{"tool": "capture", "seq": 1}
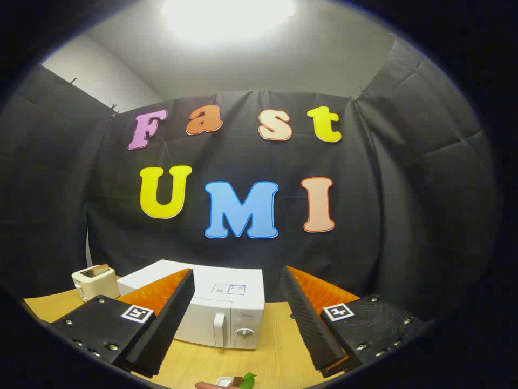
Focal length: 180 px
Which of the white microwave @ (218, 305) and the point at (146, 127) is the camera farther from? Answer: the point at (146, 127)
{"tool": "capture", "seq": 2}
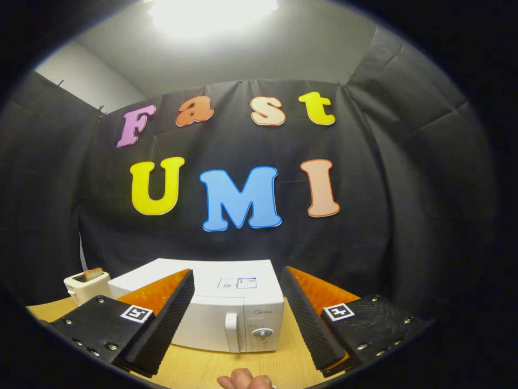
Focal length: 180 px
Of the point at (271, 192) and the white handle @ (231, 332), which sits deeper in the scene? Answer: the point at (271, 192)
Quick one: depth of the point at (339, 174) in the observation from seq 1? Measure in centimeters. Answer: 80 cm
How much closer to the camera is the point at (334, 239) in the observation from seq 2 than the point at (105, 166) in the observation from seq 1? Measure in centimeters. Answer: 12 cm
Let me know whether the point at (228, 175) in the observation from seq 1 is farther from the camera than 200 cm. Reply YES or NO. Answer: NO
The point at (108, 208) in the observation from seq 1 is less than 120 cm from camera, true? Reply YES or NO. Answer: YES
